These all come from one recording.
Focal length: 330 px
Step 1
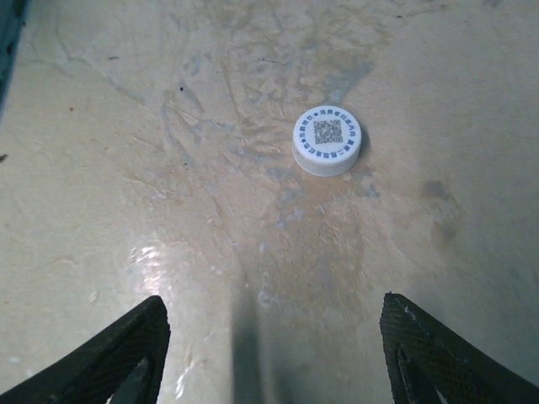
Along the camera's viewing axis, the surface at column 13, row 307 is 14 centimetres out.
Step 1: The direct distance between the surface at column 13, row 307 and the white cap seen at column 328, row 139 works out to 15 centimetres.
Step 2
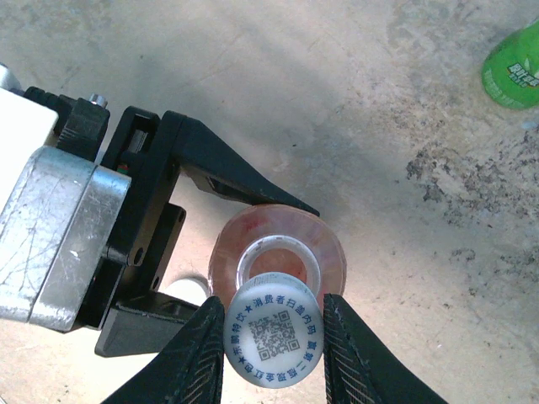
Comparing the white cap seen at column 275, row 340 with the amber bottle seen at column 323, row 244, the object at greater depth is the amber bottle.
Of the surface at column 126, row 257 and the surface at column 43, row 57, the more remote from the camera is the surface at column 43, row 57.
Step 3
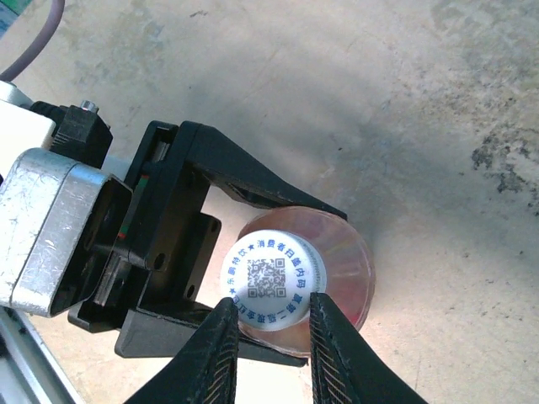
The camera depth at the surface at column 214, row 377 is 6 centimetres.
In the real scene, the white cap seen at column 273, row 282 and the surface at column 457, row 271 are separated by 21 centimetres, point to point.
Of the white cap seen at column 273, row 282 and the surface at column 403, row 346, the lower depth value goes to the white cap seen at column 273, row 282.
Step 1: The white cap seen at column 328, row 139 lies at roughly 14 centimetres from the camera.
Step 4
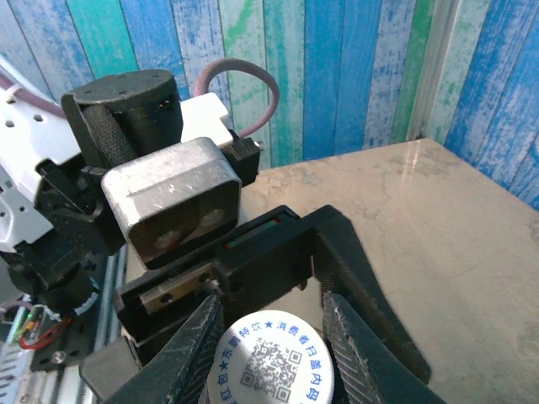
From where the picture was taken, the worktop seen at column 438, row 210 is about 59 centimetres away.
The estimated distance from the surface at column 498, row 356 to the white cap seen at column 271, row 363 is 44 centimetres.
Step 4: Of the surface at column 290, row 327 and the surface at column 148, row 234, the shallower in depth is the surface at column 290, row 327.
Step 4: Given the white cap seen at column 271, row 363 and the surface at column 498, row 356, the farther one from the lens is the surface at column 498, row 356.
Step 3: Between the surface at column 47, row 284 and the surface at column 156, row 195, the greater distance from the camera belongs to the surface at column 156, row 195.
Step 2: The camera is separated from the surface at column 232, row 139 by 31 centimetres.
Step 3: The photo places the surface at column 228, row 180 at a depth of 15 centimetres.
